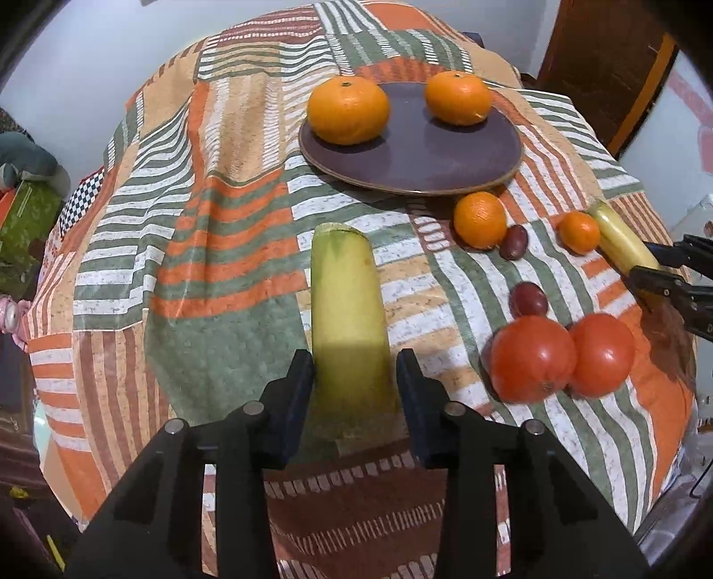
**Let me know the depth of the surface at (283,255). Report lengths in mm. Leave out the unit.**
170

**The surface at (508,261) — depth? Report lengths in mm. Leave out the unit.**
157

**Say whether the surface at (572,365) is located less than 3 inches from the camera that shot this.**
no

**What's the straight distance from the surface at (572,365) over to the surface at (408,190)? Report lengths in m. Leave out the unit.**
0.13

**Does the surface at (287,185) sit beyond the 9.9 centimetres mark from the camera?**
yes

